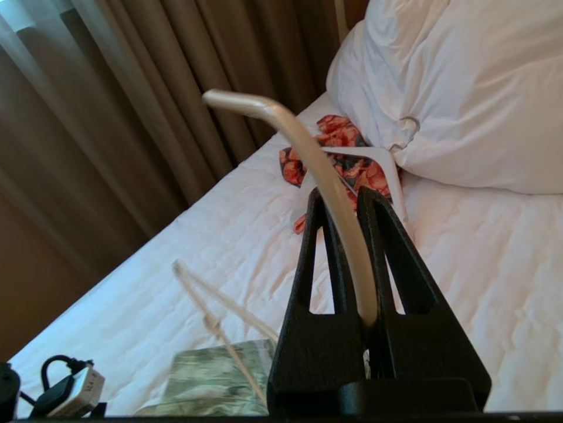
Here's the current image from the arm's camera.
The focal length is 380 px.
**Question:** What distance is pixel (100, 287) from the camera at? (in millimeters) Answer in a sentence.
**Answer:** From where the picture was taken, pixel (100, 287) is about 1015mm away.

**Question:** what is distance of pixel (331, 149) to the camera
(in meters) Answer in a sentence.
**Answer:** Pixel (331, 149) appears at a camera distance of 1.070m.

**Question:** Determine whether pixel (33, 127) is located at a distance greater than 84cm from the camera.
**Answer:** Yep.

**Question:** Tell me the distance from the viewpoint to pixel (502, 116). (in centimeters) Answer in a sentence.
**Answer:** Relative to the camera, pixel (502, 116) sits at a depth of 73.2cm.

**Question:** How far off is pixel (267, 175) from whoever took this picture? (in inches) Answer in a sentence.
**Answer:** Pixel (267, 175) has a depth from the camera of 46.0in.

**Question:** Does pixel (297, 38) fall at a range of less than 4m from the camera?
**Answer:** Yep.

